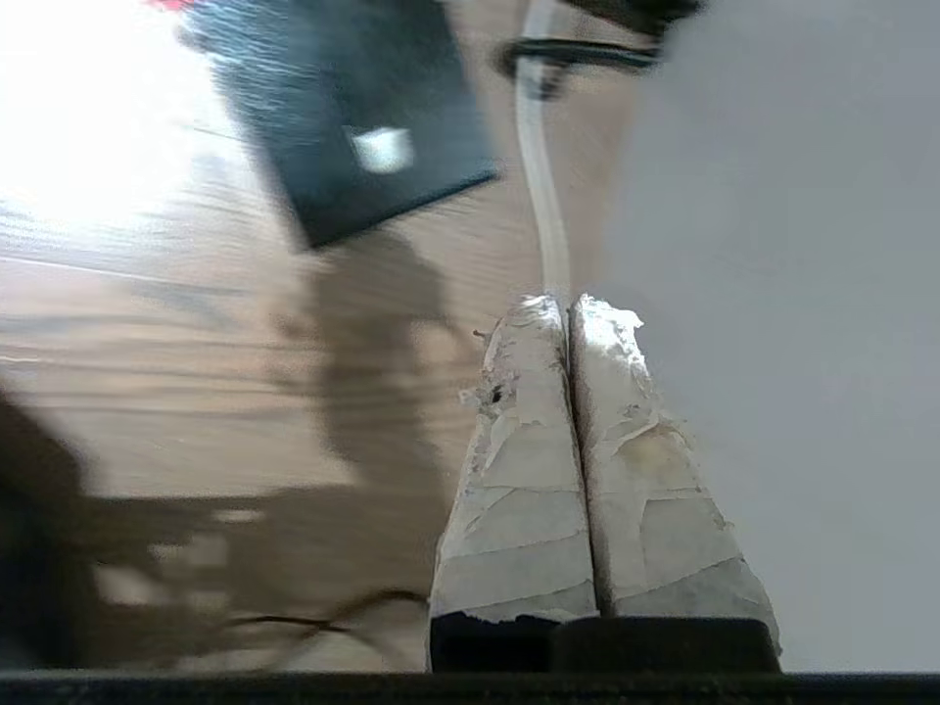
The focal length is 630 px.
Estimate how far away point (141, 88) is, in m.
0.495
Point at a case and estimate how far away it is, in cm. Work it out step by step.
Pixel: (352, 108)
Edge pixels: (245, 132), (457, 45)
Size in pixels = √((457 - 245)² + (132 - 45)²) = 229 px
Real size ≈ 15.9 cm
Distance = focal length · real size / size in pixels = 630 · 15.9 / 229 = 43.7 cm
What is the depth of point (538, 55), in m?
0.611
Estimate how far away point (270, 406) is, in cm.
61.1
